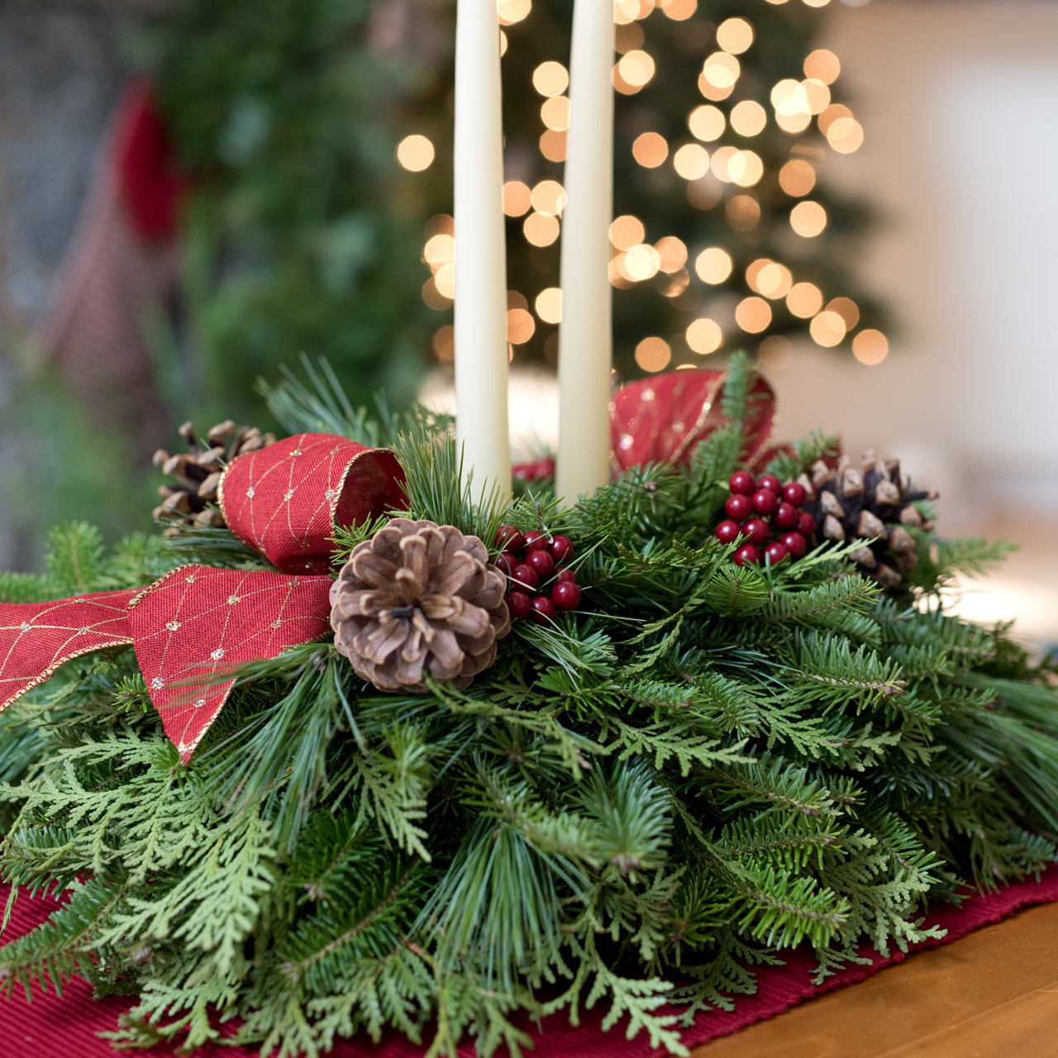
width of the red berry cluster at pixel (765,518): 4.3 cm
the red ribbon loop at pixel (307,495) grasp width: 7.4 cm
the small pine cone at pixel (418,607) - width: 6.3 cm
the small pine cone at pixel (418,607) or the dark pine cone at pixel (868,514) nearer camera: The small pine cone
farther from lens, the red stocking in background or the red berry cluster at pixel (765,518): The red stocking in background
